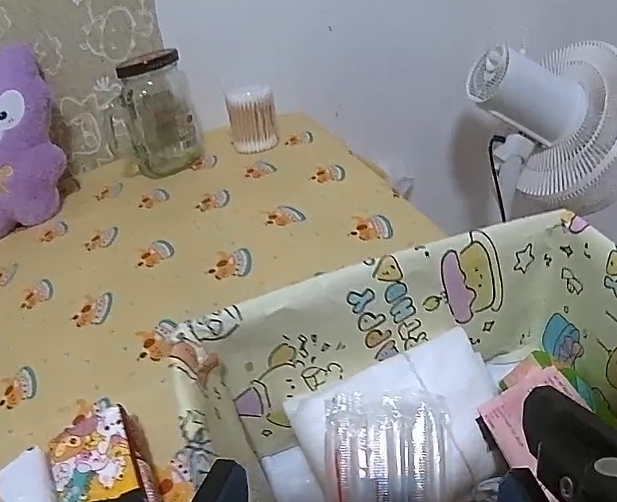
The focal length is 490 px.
### Between the white roll at pixel [30, 496] and the white floor fan at pixel [571, 122], which is further from where the shot was taken?
(A) the white floor fan
(B) the white roll
(A) the white floor fan

### Could you estimate how far the cartoon tissue pack at pixel [102, 472] is from the camera?
(A) 761 mm
(B) 403 mm
(C) 213 mm
(C) 213 mm

### Work out whether the purple plush at pixel [6, 138] or the cartoon-print storage box at pixel [523, 258] is the more distant one.
(A) the purple plush
(B) the cartoon-print storage box
(A) the purple plush

